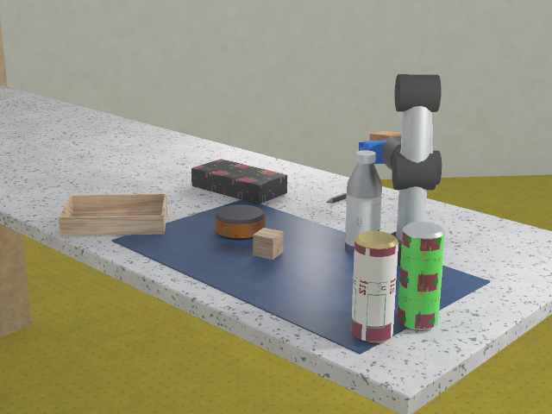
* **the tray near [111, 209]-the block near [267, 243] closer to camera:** The block.
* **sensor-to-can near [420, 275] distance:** 41 inches.
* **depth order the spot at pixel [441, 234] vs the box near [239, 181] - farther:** The box near [239, 181].
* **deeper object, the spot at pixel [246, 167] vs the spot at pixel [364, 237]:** The spot at pixel [246, 167].
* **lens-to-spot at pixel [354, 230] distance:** 51 inches.
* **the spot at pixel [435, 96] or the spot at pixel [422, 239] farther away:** The spot at pixel [435, 96].
